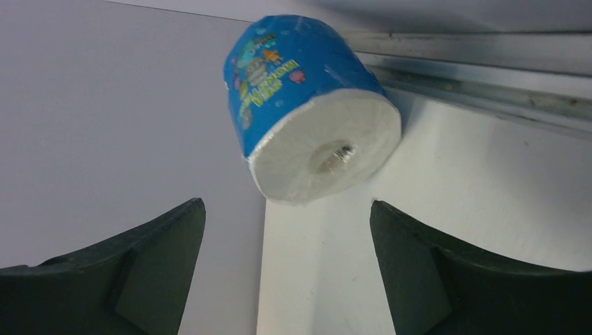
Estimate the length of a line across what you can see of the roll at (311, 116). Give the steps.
True size ≈ 14.4 cm
Opposite edges: (262, 18), (347, 188)
Apparent size = √((347 - 262)² + (188 - 18)²) = 190 px
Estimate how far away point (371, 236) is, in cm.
26.7
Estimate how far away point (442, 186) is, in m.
0.20
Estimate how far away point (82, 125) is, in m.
0.36
